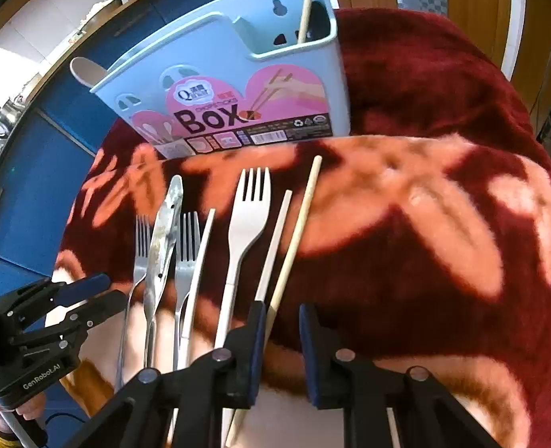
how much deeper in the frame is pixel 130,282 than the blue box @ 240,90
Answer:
Something like 37 mm.
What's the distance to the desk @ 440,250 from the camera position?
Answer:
The camera is 110 mm from the desk @ 440,250.
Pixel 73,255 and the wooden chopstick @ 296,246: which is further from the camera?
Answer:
It would be pixel 73,255.
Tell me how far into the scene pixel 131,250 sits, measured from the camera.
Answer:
Roughly 188 mm from the viewpoint.
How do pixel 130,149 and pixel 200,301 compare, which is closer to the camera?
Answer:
pixel 200,301
